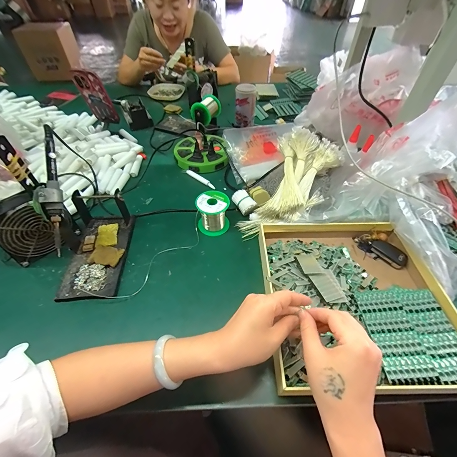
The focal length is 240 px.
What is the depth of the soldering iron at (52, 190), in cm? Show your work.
Edge pixels: (45, 125), (59, 256)
Actual size across the view ≈ 20.8 cm
Size in pixels = √((59 − 45)² + (256 − 125)²) = 132 px
Distance from the camera = focal length × actual size ÷ size in pixels = 240 × 20.8 ÷ 132 = 37.8 cm
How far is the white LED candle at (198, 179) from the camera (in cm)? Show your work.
Edge pixels: (185, 170), (215, 188)
Actual size across the view ≈ 9.3 cm
Size in pixels = √((215 − 185)² + (188 − 170)²) = 35 px
Distance from the camera = focal length × actual size ÷ size in pixels = 240 × 9.3 ÷ 35 = 63.8 cm
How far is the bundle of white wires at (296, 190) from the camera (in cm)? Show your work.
Edge pixels: (305, 128), (245, 239)
Actual size across the view ≈ 27.6 cm
Size in pixels = √((305 − 245)² + (239 − 128)²) = 126 px
Distance from the camera = focal length × actual size ÷ size in pixels = 240 × 27.6 ÷ 126 = 52.6 cm
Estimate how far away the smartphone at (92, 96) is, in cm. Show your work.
Edge pixels: (79, 69), (113, 123)
Actual size across the view ≈ 19.0 cm
Size in pixels = √((113 − 79)² + (123 − 69)²) = 64 px
Distance from the camera = focal length × actual size ÷ size in pixels = 240 × 19.0 ÷ 64 = 71.2 cm
